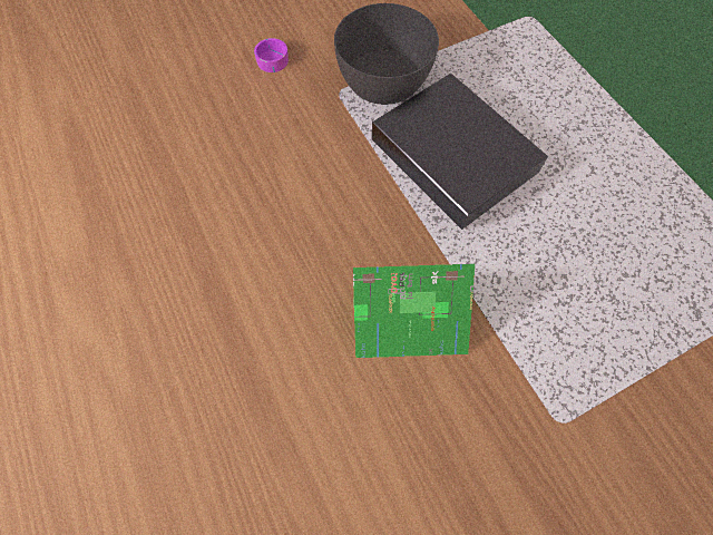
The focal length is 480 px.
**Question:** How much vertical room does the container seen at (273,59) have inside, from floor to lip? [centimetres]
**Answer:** Approx. 1.4 centimetres

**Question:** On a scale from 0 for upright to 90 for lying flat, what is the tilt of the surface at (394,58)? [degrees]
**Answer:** Approx. 89 degrees

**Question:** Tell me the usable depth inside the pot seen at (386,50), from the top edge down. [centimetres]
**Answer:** Approx. 5.4 centimetres

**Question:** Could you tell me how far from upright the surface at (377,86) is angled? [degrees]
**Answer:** Approx. 7 degrees

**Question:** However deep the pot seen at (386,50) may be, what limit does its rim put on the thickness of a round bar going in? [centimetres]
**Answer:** Approx. 11.7 centimetres

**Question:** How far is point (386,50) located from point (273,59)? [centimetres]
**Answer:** Approx. 14.4 centimetres

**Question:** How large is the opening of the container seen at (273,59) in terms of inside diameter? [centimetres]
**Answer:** Approx. 3.6 centimetres

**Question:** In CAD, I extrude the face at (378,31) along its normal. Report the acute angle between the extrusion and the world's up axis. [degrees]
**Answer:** Approx. 72 degrees

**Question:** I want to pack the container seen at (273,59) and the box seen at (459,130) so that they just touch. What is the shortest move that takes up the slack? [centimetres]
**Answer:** Approx. 15.6 centimetres

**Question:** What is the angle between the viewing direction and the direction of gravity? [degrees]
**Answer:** Approx. 24 degrees

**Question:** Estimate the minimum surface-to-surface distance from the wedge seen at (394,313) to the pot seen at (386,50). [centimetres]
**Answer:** Approx. 22.9 centimetres

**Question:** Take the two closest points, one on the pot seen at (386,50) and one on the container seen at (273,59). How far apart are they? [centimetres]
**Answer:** Approx. 6.8 centimetres

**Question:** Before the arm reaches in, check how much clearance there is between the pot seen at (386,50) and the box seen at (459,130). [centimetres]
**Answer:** Approx. 0.9 centimetres

